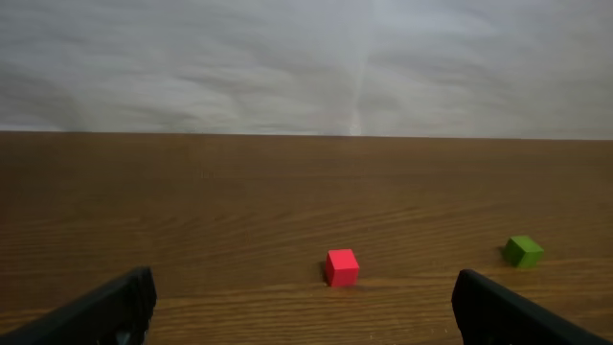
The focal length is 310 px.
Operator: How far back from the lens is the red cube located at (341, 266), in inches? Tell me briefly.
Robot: Depth: 12.2 inches.
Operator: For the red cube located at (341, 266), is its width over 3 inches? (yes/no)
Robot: no
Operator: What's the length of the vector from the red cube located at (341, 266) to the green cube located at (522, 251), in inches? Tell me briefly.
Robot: Roughly 8.9 inches in a straight line.
